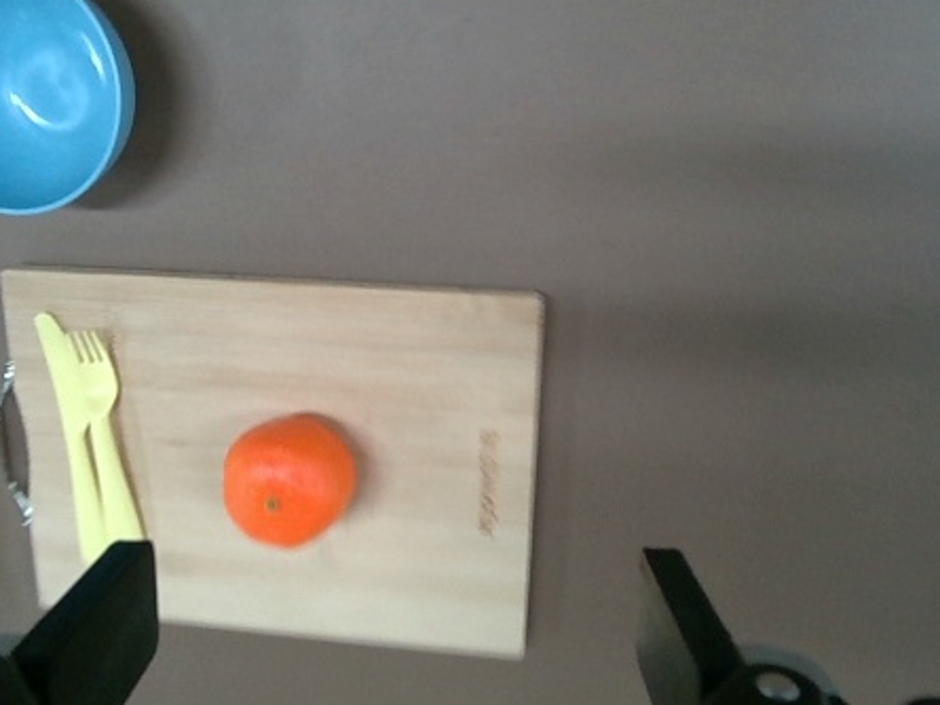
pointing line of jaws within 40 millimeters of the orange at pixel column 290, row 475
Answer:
no
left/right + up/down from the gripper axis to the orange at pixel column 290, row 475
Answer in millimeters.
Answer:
left by 78 millimeters, then down by 69 millimeters
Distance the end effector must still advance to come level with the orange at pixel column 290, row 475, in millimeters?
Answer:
about 282 millimeters
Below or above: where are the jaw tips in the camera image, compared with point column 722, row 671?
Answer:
above
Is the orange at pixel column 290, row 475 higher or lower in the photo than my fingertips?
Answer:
higher
